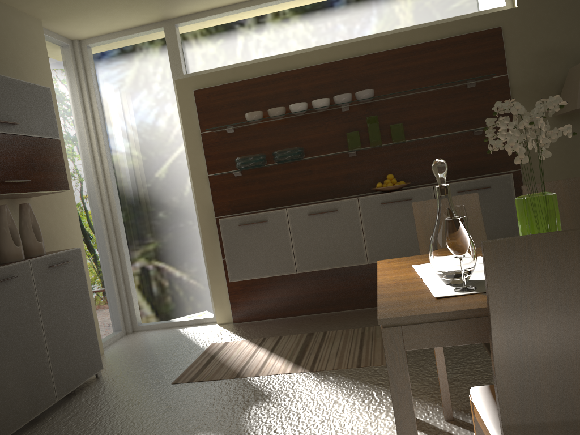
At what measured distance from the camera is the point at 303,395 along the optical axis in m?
2.94

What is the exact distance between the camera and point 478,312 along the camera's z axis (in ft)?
4.60

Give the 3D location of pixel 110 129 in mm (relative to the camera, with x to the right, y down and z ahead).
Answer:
(-1812, -888, 5062)

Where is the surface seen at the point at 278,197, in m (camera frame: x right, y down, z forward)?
(-0.11, -0.18, 4.67)

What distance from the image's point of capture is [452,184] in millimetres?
4061

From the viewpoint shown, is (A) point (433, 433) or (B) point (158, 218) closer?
(A) point (433, 433)

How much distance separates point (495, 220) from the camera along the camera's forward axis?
13.2 ft

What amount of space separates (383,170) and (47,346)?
298cm

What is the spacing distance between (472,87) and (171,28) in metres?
2.84

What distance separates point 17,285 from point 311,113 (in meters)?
2.71

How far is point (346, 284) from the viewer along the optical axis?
4.63 meters

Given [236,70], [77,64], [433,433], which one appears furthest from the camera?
[77,64]

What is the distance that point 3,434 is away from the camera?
2.87 meters

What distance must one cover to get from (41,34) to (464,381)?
14.0ft

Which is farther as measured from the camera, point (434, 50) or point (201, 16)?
point (201, 16)

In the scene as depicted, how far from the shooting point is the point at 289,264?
4.35 meters

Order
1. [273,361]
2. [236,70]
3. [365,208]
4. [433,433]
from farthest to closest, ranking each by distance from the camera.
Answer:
[236,70]
[365,208]
[273,361]
[433,433]

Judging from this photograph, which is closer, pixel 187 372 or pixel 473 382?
pixel 473 382

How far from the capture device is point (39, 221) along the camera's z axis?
3.96m

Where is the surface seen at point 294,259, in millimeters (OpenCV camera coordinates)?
(42, 366, 4355)

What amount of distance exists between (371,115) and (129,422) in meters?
3.09

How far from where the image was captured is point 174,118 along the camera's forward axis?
4937mm

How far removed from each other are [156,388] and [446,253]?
2526 millimetres
